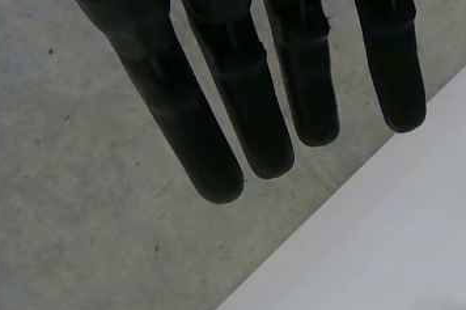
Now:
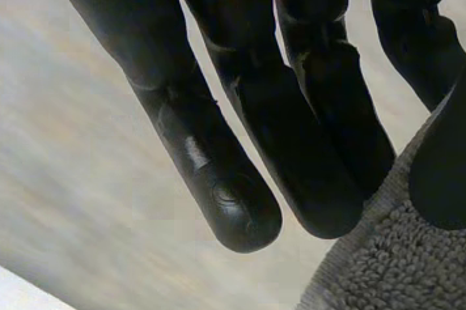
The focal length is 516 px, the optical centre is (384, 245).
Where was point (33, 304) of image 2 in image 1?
out of view
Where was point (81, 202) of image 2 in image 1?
out of view
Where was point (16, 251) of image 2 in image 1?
out of view
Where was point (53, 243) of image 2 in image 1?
out of view
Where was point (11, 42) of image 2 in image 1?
out of view
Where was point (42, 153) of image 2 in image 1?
out of view
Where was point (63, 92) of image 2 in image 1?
out of view
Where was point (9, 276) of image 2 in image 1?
out of view
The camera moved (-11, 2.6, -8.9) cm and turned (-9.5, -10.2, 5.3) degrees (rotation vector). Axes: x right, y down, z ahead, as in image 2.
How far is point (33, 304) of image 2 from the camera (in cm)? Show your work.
Same point in image 1: out of view, so can't triangulate
Depth by eye ≈ 60.0 cm
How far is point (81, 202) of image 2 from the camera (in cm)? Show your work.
Same point in image 1: out of view, so can't triangulate
Depth by eye ≈ 62.9 cm
